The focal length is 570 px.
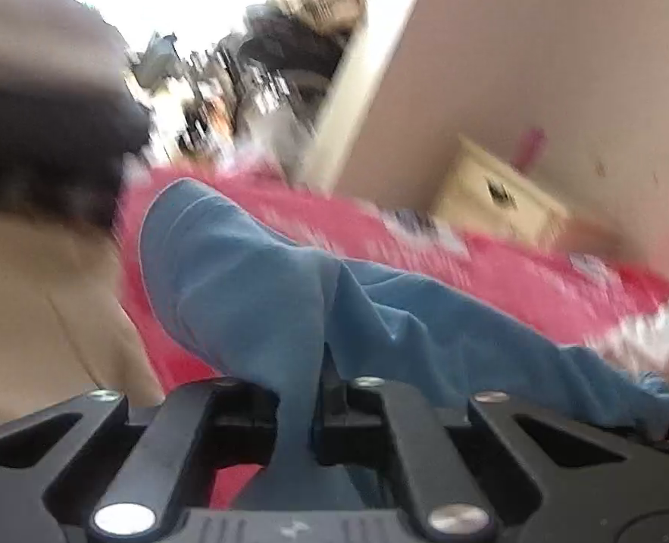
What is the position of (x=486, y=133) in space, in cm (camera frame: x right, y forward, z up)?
(60.0, 210.8, 52.8)

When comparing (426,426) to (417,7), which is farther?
(417,7)

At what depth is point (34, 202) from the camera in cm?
41.9

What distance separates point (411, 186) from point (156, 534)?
212.1 cm

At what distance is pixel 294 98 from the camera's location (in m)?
2.15

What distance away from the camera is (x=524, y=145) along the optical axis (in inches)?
73.31

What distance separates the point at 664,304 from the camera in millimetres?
1328

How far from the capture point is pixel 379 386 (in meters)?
0.10

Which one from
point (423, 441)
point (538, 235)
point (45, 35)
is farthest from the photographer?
point (538, 235)

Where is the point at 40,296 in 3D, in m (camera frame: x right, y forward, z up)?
(-0.194, 0.340, -0.020)

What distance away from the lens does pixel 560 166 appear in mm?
2053

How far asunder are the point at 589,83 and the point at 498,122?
0.41 meters

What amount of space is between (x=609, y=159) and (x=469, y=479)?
2.10 metres

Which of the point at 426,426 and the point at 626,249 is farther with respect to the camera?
the point at 626,249

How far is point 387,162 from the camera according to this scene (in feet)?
6.70

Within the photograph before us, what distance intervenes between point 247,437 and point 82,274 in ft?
1.11

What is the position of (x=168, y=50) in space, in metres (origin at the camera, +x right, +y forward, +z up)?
(-0.715, 2.240, 0.952)

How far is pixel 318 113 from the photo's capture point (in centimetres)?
219.8

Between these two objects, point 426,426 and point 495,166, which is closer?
point 426,426

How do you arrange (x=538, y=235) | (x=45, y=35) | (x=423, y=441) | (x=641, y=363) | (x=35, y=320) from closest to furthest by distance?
1. (x=423, y=441)
2. (x=35, y=320)
3. (x=45, y=35)
4. (x=641, y=363)
5. (x=538, y=235)

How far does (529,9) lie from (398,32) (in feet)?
1.84

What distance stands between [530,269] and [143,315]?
84.9 cm

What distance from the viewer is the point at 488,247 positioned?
3.607 ft
